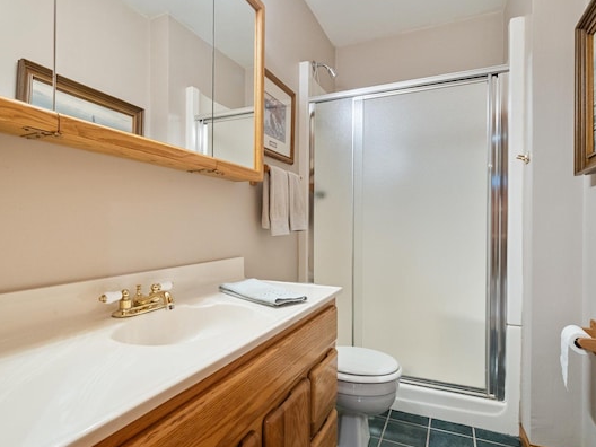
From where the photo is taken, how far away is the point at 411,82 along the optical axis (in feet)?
6.56

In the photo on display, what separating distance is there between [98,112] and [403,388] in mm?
1995

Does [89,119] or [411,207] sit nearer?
[89,119]

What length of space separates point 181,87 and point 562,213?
1.61m

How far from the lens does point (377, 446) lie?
1.59 m

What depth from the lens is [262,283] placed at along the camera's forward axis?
1.27 meters

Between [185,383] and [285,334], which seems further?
[285,334]

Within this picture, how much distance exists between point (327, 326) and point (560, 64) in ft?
4.94

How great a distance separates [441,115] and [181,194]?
1.59m

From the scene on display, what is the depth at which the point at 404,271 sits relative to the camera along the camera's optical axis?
2.09 m

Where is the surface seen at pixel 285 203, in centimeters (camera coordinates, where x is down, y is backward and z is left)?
(-10, -167, 7)

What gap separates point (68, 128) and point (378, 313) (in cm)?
191

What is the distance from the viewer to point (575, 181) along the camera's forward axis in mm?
1465

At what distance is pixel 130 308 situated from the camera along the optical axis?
90 centimetres

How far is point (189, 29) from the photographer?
115 cm

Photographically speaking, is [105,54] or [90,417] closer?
[90,417]

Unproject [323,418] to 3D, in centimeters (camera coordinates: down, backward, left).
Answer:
(67, -116, -9)

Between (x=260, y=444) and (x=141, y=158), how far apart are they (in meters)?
0.81

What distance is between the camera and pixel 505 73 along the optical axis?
70.9 inches

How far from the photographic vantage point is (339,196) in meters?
2.20

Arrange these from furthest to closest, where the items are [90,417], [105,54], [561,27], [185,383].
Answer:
1. [561,27]
2. [105,54]
3. [185,383]
4. [90,417]

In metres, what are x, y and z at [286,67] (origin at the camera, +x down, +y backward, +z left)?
(-0.92, -2.00, 0.07)

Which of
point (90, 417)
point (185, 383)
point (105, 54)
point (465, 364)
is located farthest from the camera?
point (465, 364)
